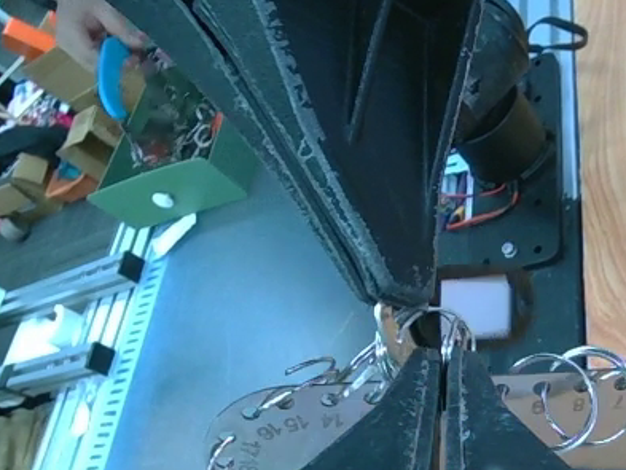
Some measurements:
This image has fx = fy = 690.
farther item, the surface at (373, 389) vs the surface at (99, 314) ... the surface at (99, 314)
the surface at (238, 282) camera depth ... 26.5 inches
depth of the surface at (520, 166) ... 18.7 inches
